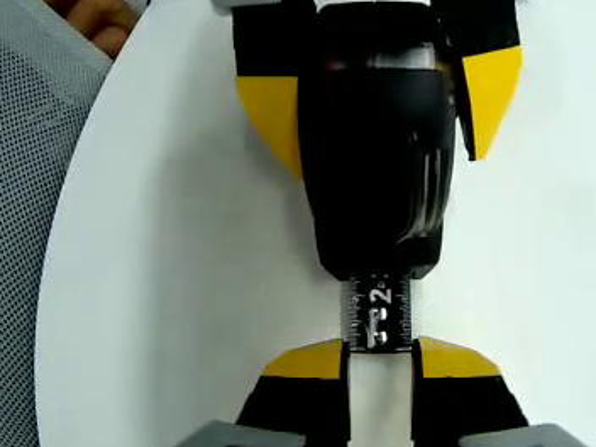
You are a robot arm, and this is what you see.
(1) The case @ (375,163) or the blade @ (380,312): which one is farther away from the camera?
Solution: the blade
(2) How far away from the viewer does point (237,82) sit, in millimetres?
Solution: 107 millimetres
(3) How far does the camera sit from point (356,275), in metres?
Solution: 0.127 metres
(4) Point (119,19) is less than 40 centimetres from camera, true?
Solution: no
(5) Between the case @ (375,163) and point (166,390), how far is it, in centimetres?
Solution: 13.7 centimetres
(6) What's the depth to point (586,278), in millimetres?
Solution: 119 millimetres
